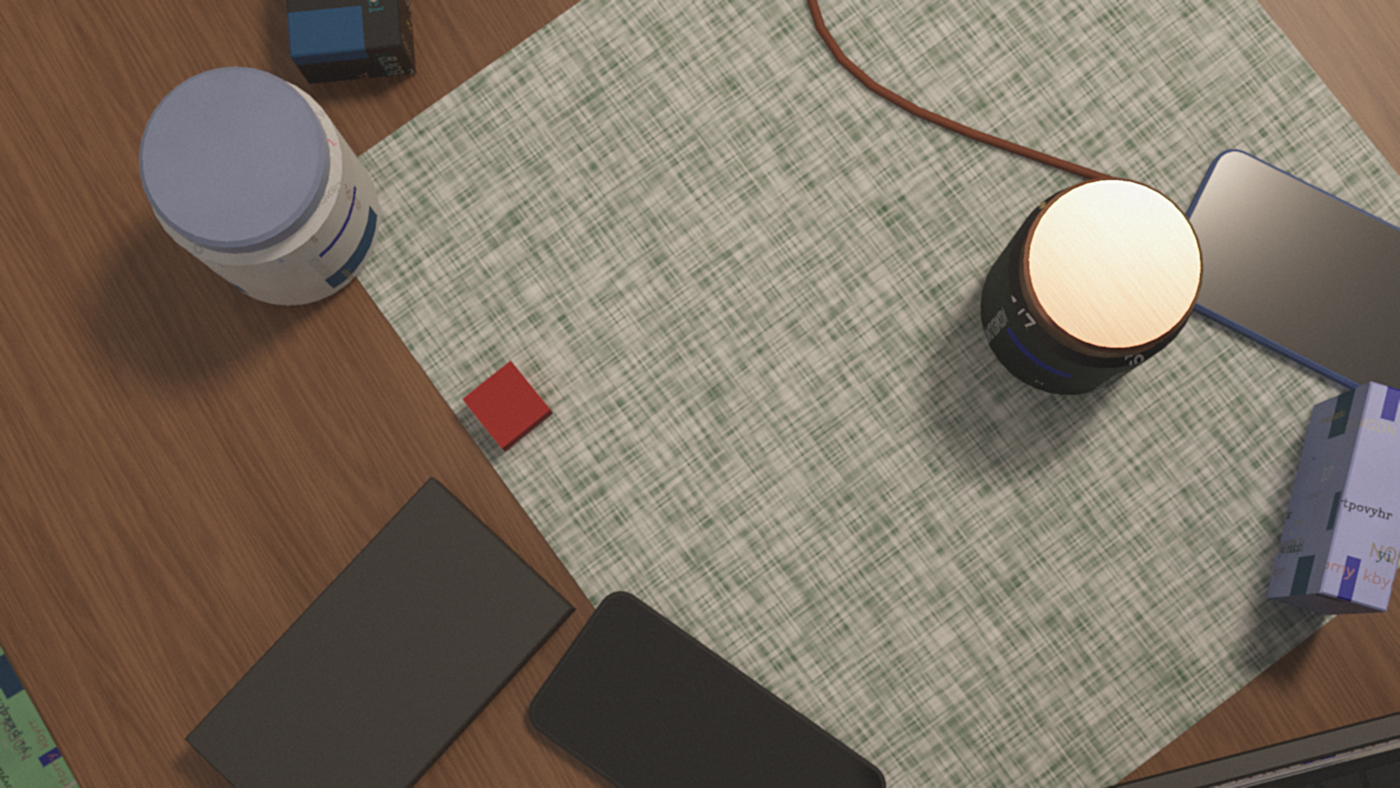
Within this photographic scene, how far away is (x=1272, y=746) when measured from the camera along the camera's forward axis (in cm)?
58.7

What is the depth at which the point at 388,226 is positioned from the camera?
0.809 m

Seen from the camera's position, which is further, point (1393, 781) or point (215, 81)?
point (1393, 781)

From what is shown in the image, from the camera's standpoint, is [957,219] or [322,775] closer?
[322,775]

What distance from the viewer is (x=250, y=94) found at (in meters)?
0.705

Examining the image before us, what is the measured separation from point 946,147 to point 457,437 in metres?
0.250

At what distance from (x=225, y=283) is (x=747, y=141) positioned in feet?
0.782

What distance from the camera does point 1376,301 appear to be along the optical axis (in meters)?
0.794

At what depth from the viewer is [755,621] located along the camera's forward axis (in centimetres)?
78.4

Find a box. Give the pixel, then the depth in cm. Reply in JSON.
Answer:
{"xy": [1344, 507], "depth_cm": 71.9}

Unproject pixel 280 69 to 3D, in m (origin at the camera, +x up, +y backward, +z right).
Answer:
(0.145, -0.821, -0.188)

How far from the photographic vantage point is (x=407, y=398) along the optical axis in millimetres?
799

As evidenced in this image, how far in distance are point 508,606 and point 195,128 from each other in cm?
22.8

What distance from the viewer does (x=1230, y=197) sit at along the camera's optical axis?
800 mm

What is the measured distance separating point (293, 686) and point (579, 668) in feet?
0.387

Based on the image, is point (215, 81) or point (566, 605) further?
point (566, 605)

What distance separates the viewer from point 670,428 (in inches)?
31.34

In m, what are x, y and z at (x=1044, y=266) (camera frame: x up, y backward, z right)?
(0.049, -0.701, 0.132)
